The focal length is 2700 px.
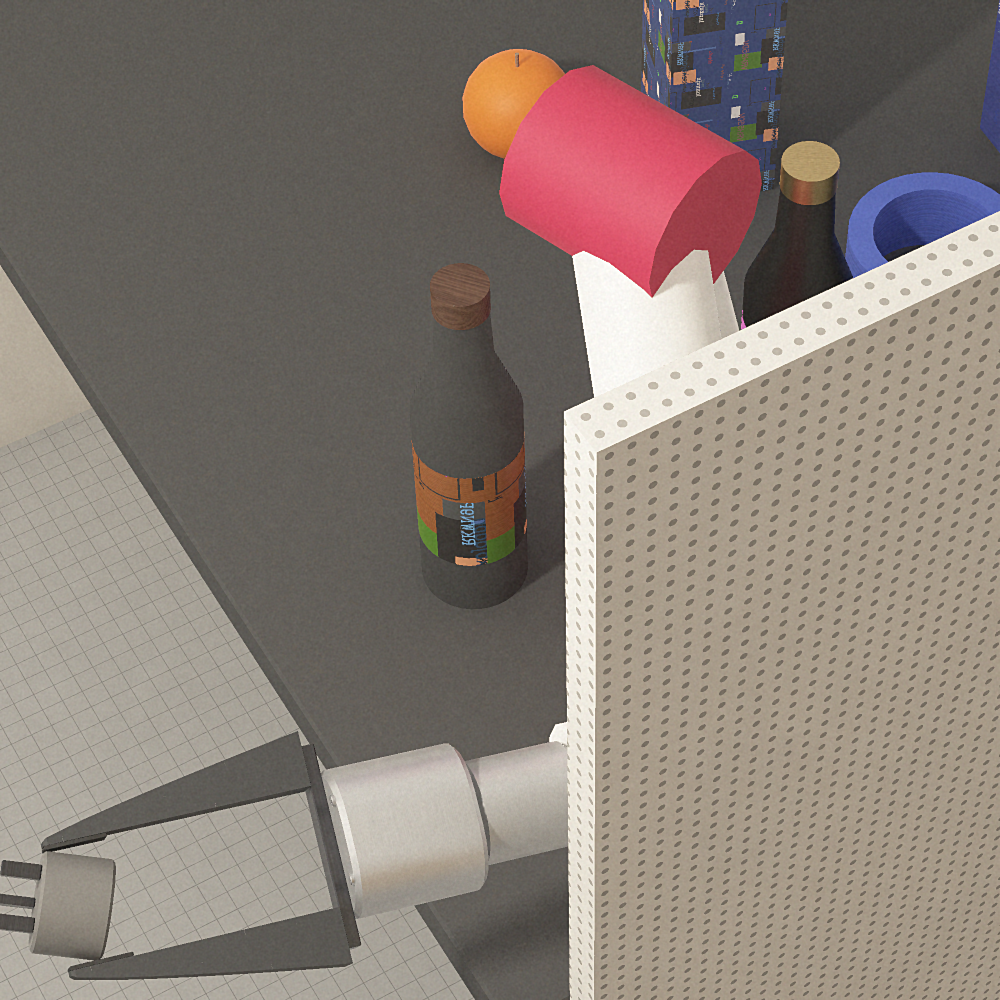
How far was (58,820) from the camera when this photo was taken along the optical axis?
2.313 m

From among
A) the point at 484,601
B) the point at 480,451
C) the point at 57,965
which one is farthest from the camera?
the point at 57,965

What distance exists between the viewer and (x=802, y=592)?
0.987 meters

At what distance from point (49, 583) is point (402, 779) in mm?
1374

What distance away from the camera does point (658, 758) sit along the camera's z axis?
3.337ft

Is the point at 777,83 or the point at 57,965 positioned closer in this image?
the point at 777,83

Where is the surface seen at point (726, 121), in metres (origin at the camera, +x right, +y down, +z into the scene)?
(0.139, -0.232, 1.651)

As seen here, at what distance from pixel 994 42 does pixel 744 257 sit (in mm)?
206

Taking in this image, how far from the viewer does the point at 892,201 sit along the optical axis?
64.22 inches

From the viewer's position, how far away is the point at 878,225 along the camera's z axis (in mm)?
1634

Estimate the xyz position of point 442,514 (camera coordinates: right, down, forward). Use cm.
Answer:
(-3.1, 0.8, 144.5)

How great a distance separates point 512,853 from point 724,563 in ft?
0.894

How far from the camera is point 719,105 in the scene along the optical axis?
163.9cm

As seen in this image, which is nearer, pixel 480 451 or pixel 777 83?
pixel 480 451

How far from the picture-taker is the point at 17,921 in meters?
1.112

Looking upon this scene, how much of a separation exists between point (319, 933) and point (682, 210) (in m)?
0.343

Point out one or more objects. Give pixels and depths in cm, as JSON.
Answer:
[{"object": "plug", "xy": [63, 904], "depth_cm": 110.8}]

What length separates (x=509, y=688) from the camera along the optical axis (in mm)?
1470
